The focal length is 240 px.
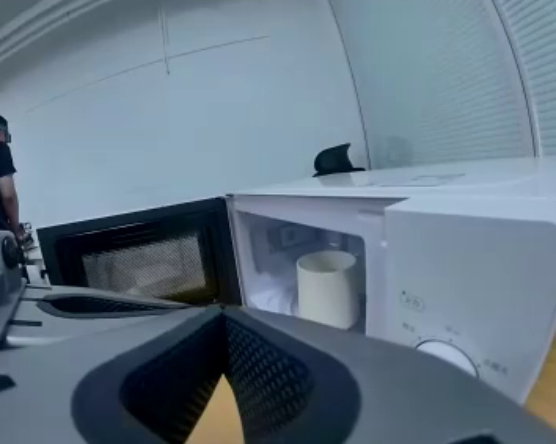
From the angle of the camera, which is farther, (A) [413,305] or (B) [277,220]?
(B) [277,220]

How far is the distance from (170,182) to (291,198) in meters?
1.824

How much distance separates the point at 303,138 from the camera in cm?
182.8

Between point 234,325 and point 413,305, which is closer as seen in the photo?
point 234,325

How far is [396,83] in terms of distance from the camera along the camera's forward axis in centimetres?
112.5

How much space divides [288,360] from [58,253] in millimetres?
446

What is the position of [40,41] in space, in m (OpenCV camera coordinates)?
(-2.585, -2.041, 1.358)

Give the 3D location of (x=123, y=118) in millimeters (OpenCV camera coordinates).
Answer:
(-1343, -917, 1682)

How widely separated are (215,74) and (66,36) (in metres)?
1.849

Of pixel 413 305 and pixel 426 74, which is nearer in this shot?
pixel 413 305

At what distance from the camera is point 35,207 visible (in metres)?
1.706

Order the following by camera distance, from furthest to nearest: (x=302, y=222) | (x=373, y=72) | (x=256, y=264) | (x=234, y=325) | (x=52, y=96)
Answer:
(x=52, y=96) > (x=373, y=72) > (x=256, y=264) > (x=302, y=222) > (x=234, y=325)

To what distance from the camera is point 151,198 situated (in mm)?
1821

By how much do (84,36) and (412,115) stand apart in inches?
116.35

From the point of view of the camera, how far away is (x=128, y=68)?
160.6 cm

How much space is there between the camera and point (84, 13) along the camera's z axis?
1.176 metres

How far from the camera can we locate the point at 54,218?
1750 mm

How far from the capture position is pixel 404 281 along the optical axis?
0.128m

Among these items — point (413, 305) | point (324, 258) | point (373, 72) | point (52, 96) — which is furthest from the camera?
point (52, 96)

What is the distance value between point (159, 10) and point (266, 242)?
2.493 meters

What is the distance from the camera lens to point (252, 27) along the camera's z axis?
1.658 meters

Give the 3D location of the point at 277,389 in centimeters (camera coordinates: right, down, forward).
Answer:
(0.2, 5.8, 7.6)

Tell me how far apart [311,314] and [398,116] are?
1.277 meters
